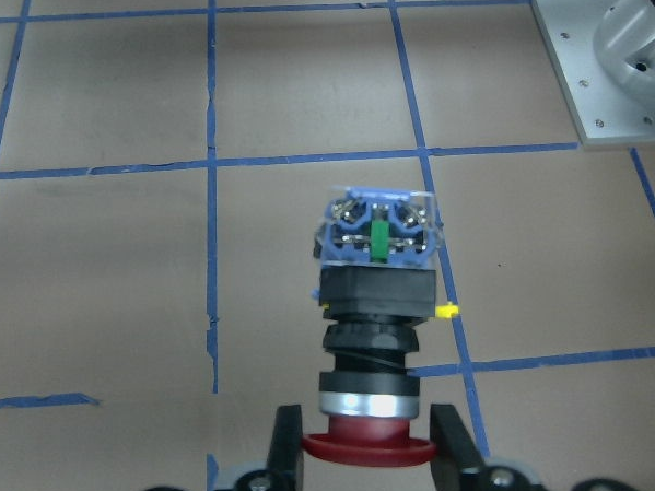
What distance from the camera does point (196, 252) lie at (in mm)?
522

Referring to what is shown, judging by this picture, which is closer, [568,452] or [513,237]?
[568,452]

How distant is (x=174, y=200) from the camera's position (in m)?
0.546

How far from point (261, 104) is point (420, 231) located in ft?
1.644

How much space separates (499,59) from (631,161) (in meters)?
0.202

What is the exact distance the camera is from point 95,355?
47.3 cm

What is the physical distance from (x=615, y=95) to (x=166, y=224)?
549mm

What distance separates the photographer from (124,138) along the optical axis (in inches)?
22.76

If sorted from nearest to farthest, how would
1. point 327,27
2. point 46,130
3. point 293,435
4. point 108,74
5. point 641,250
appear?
point 293,435 < point 641,250 < point 46,130 < point 108,74 < point 327,27

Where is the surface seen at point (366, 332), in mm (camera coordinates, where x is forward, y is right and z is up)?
(136, 11, -24)

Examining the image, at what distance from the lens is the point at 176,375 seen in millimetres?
469

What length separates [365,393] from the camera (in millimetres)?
132

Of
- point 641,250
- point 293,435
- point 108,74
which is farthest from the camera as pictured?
point 108,74

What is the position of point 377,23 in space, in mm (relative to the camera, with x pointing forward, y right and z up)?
(669, 66, 291)

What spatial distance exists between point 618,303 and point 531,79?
297mm

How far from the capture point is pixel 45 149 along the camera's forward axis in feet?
1.863

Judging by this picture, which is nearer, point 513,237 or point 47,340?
point 47,340

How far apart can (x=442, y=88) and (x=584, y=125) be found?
0.561 ft

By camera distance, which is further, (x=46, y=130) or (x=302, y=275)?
(x=46, y=130)

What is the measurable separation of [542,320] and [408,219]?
41.4cm

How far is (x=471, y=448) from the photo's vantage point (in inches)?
5.03

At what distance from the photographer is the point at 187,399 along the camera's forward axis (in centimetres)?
46.0

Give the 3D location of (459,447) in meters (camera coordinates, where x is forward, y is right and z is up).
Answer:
(0.129, 0.034, -0.052)
